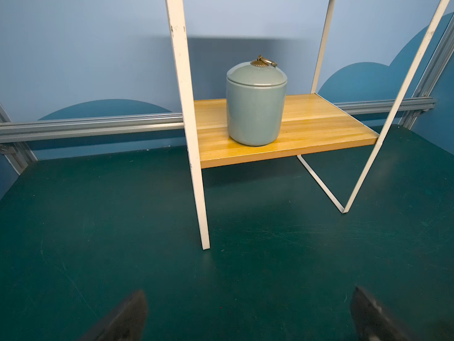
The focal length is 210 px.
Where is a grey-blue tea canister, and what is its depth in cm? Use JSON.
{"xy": [256, 81], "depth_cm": 22.0}
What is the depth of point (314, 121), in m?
0.334
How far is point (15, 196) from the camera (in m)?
0.385
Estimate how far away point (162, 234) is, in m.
0.343
